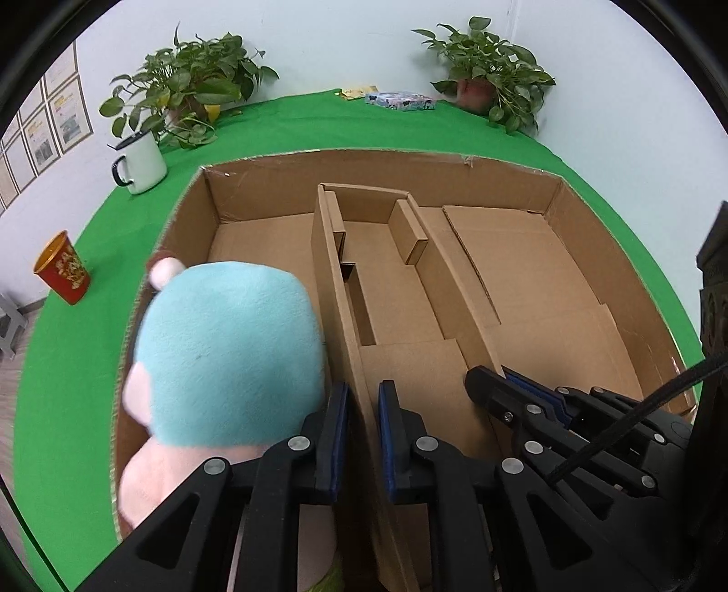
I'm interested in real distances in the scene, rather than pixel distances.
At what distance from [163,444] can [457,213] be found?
13.92 inches

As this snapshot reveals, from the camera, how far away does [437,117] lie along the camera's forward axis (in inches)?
22.87

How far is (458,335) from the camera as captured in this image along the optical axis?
0.602 feet

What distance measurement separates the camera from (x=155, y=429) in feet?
0.271

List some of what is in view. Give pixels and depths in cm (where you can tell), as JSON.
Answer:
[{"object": "cardboard insert", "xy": [391, 290], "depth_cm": 22.0}, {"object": "green cloth", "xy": [95, 318]}, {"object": "big carton", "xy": [591, 236], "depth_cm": 27.2}, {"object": "potted plant", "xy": [190, 87]}]

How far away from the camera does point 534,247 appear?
305 millimetres

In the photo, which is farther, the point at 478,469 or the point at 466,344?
the point at 466,344

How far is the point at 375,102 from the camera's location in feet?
1.896

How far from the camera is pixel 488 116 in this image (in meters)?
0.597

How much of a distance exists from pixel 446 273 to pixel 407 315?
1.69 inches

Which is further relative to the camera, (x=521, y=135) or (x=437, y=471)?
(x=521, y=135)

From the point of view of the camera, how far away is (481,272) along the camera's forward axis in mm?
268

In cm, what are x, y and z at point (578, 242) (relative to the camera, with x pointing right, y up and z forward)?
(29.2, 10.1, 29.5)

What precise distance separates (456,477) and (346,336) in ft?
0.285

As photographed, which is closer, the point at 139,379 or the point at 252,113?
the point at 139,379

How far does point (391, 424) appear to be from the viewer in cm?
9.0

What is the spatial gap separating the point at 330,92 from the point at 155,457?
0.946m

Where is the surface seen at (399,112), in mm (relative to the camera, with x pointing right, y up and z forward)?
(79, 514, 567)
